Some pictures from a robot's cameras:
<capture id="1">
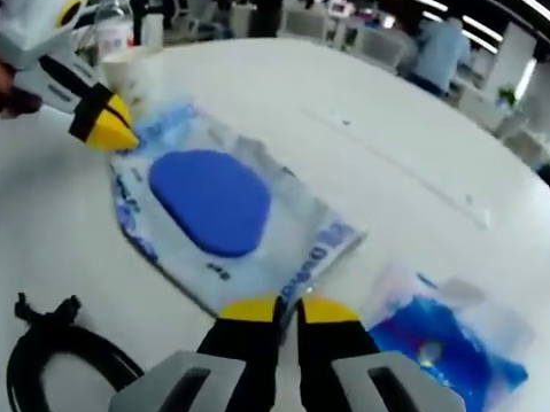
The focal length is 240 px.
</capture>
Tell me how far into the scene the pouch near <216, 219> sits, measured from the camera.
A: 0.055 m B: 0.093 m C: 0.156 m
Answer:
C
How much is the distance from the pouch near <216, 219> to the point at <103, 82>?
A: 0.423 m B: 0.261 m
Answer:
B
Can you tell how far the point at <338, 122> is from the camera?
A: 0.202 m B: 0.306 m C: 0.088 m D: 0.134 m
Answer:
B
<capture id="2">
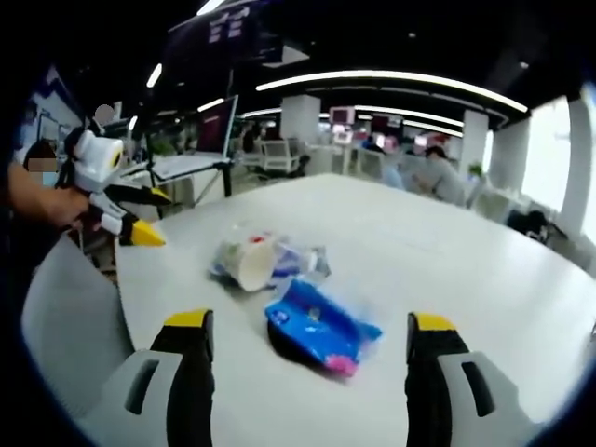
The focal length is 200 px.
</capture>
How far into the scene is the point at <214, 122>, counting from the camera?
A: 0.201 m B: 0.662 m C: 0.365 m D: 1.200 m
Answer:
B
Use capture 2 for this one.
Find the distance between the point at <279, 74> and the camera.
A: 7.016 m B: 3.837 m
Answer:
B
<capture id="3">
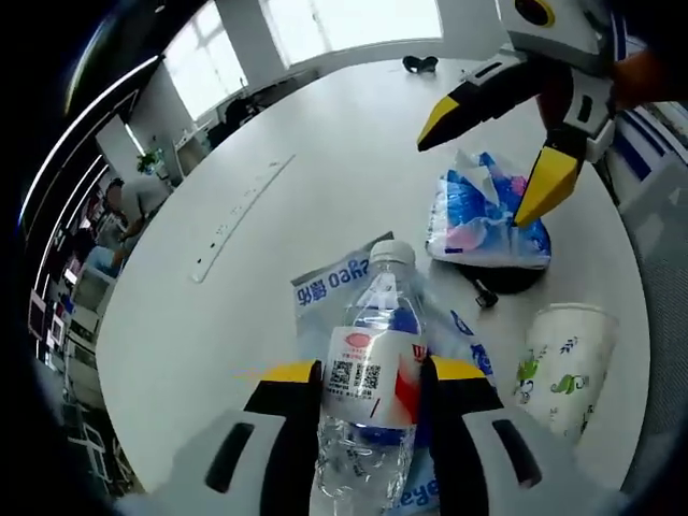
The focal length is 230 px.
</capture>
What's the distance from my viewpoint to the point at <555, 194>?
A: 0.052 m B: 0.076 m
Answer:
B
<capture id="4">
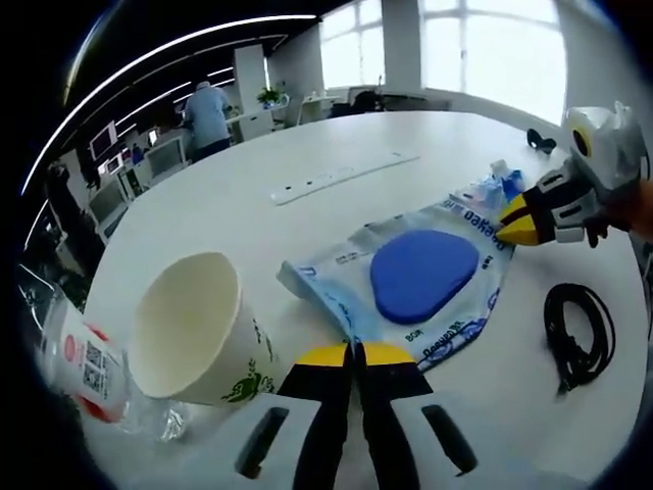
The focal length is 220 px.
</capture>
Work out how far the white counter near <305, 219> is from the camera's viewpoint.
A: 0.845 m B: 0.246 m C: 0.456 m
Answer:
B
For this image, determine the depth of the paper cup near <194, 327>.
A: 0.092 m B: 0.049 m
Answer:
A
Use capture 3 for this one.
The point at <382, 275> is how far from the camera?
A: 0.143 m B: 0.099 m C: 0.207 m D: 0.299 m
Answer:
A
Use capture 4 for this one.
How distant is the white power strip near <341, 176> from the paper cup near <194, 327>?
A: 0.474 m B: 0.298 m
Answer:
B
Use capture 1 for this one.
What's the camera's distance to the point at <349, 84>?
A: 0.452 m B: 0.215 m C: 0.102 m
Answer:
A
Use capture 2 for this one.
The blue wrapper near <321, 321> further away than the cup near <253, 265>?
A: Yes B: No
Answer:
B
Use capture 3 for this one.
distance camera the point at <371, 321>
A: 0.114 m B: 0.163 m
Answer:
A
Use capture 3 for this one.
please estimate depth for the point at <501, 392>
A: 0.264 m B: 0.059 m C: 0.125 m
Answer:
C
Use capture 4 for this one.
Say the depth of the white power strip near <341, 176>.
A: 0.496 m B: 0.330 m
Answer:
B
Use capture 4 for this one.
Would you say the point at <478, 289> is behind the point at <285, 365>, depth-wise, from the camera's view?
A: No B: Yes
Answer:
B
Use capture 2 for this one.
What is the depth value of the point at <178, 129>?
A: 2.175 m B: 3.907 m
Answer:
B
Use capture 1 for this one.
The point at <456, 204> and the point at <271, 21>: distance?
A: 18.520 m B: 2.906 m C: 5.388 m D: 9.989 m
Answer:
B
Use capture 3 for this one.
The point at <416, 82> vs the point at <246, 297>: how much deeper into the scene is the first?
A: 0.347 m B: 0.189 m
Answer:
A
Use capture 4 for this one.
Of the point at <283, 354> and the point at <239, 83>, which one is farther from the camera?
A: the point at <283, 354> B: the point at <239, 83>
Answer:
B
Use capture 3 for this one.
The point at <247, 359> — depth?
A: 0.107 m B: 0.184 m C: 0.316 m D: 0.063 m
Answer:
B
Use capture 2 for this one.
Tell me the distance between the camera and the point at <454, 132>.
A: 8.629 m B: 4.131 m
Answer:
B
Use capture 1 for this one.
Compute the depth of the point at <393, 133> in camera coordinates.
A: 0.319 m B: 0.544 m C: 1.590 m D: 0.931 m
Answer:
A
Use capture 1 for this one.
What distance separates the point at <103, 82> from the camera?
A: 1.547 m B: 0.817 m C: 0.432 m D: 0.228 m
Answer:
D
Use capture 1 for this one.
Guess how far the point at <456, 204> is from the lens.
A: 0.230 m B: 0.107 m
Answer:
A
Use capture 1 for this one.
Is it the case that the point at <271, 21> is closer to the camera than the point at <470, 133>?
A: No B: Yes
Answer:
A
